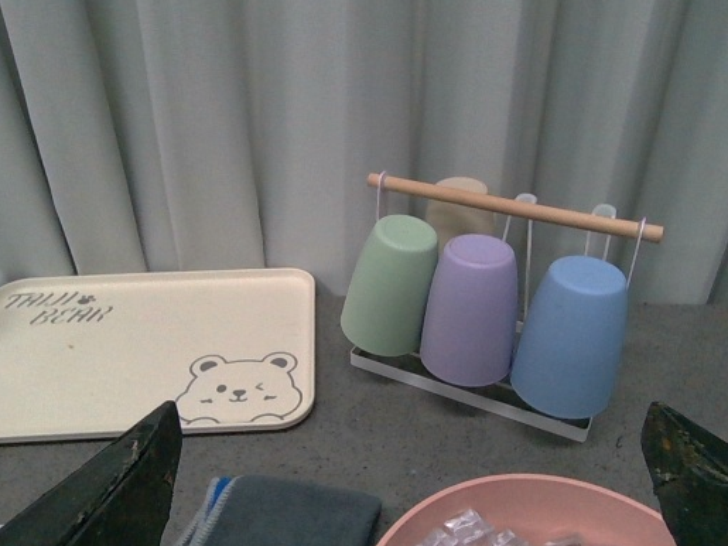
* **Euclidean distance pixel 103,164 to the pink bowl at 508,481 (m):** 0.516
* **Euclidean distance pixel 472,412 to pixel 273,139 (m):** 0.349
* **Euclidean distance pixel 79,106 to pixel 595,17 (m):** 0.517
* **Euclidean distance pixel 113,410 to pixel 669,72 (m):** 0.643
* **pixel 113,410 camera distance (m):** 0.494
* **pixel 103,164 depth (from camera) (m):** 0.601
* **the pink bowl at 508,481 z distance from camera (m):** 0.315
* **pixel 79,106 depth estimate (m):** 0.560
